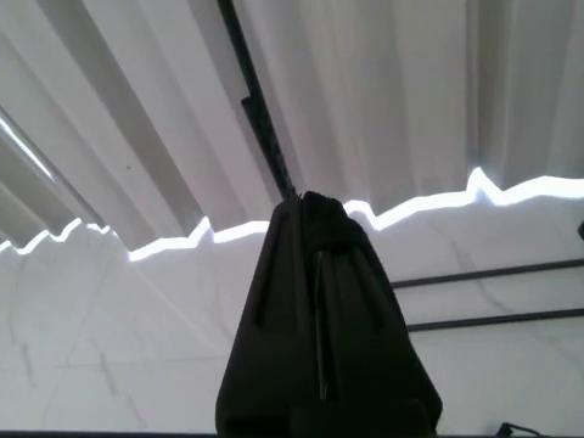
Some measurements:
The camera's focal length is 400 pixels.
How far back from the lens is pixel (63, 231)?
171.7cm
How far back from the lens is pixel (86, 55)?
101.9cm
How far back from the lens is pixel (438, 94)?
109.9cm
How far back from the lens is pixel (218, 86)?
109.5cm
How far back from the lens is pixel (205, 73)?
106.8cm
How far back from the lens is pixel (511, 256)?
114.6cm
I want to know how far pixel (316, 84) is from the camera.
112.3cm
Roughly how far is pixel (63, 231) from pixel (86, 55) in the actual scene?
98.1cm
